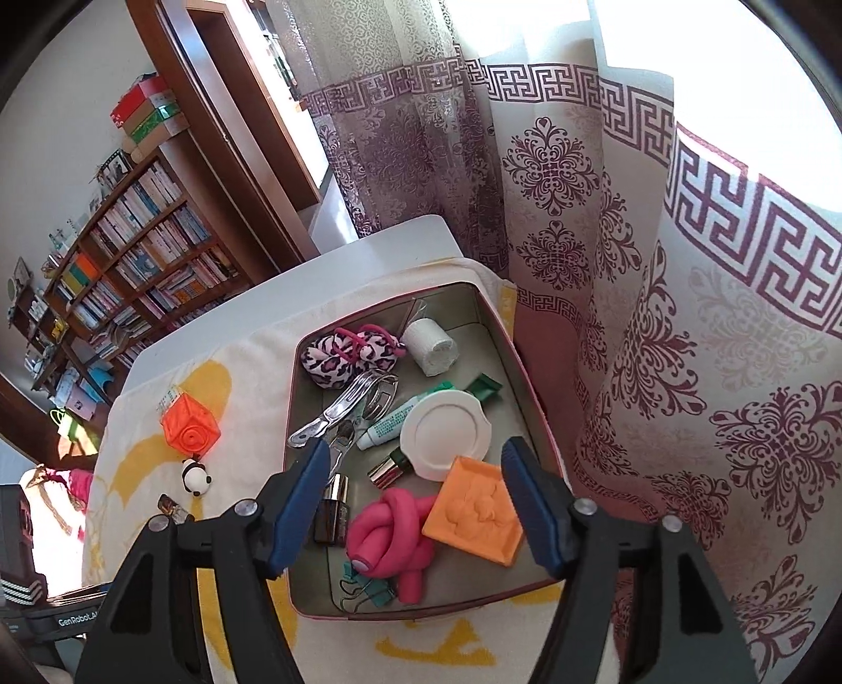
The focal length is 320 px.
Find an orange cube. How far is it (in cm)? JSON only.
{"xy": [190, 426], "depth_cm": 30.0}
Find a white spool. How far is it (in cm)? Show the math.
Pixel: (446, 435)
Opposite edges: (404, 454), (483, 411)
Size in pixels = sqrt((483 - 404)^2 + (454 - 411)^2) = 90 px
Physical size ≈ 6.3 cm
Distance = focal length * physical size / size in pixels = 320 * 6.3 / 90 = 22.4 cm
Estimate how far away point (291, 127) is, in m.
2.052
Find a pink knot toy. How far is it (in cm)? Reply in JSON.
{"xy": [392, 537], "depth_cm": 17.0}
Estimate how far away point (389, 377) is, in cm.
28.3
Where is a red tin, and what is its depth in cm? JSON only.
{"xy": [295, 390], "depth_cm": 26.1}
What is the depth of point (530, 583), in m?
0.165
